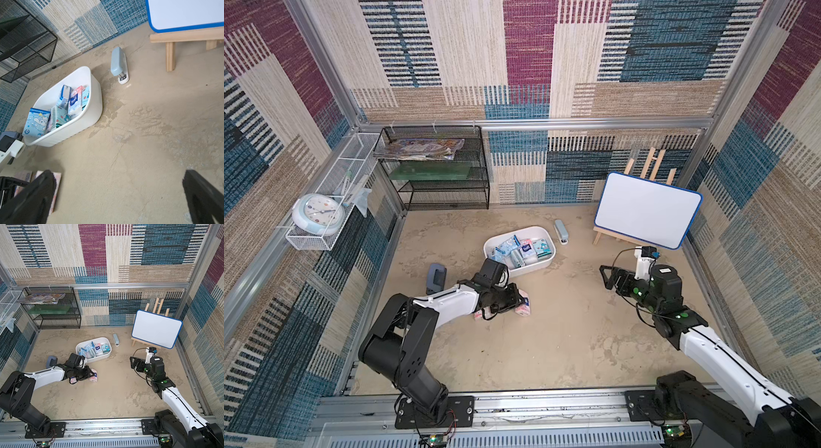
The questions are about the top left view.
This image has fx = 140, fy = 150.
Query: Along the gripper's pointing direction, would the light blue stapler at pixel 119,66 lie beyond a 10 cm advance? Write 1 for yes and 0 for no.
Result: 1
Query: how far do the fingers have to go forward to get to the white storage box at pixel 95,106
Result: 22.8 cm
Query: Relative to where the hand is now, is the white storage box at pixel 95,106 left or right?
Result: left
